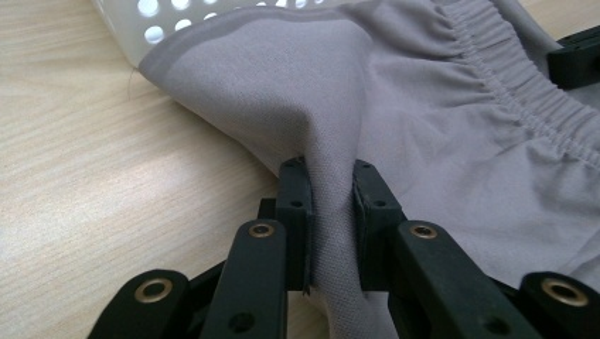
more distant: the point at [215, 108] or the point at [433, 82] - the point at [433, 82]
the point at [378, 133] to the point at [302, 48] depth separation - 0.9 inches
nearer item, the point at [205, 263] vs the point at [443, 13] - the point at [205, 263]
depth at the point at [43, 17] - 6.6 inches
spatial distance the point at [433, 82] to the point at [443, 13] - 1.6 inches
